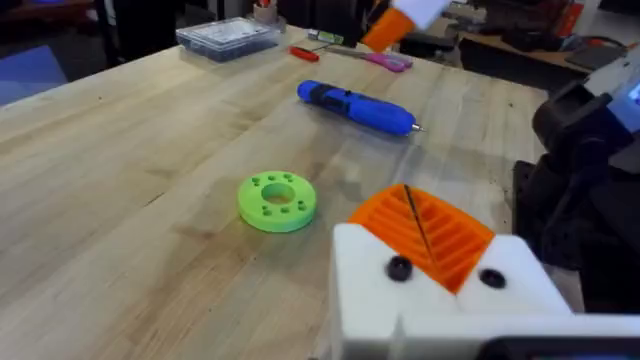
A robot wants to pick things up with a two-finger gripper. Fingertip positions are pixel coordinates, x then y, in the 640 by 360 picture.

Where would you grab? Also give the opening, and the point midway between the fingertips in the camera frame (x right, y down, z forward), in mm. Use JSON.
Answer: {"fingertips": [[226, 222], [278, 201]], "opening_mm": 65, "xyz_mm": [-70, 31, 404]}

